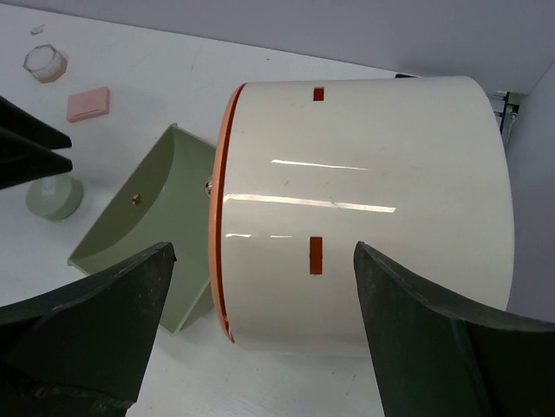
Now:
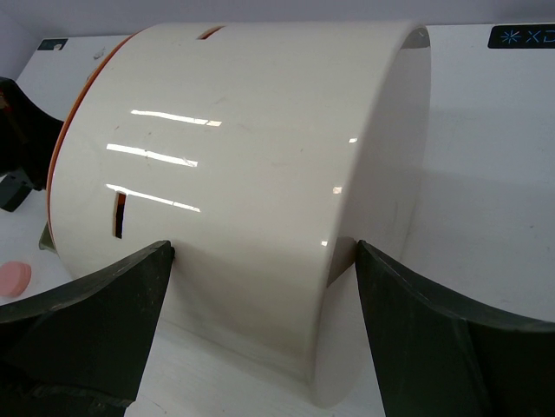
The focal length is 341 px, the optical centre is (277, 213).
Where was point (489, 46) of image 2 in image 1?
hidden
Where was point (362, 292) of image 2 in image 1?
on the gripper
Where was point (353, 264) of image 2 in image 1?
moved
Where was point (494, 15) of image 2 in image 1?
[396, 67]
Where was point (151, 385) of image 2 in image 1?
hidden
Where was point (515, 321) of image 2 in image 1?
on the gripper
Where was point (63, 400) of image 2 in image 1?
on the gripper
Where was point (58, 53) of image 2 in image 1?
out of view
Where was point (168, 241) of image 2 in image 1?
moved
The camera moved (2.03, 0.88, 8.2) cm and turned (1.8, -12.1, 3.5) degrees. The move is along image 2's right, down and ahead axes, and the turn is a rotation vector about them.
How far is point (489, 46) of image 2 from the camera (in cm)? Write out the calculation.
Same point in image 1: hidden, so can't triangulate
Estimated depth: about 38.5 cm
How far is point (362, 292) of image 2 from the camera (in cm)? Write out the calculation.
Same point in image 1: it moves with the camera, so can't triangulate
Estimated depth: about 13.9 cm
